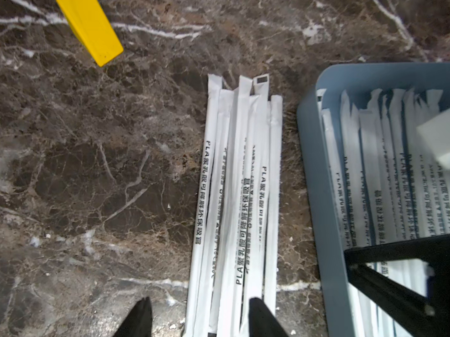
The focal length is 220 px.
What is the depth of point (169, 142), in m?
0.204
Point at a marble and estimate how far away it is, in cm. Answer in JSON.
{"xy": [48, 149], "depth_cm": 19.2}
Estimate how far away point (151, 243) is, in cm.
19.1
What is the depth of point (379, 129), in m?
0.220
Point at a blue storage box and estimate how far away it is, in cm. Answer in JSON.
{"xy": [340, 75], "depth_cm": 19.8}
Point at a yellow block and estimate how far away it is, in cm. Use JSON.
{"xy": [89, 23], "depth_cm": 18.7}
